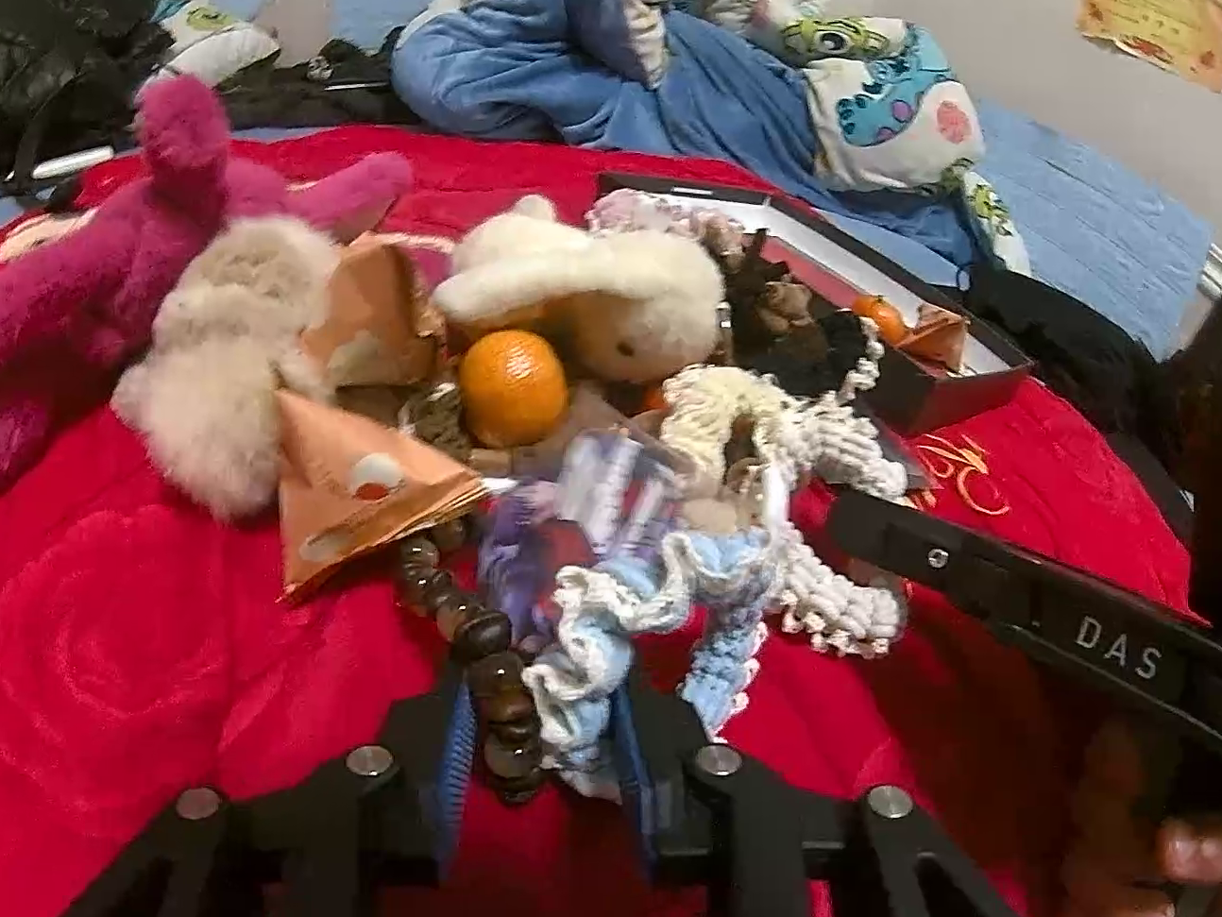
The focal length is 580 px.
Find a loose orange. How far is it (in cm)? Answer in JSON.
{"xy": [513, 387], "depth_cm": 17.2}
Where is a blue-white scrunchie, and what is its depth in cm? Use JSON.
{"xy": [634, 619], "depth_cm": 10.3}
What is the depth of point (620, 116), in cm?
73.0
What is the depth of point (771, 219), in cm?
49.2
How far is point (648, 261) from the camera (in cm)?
17.3
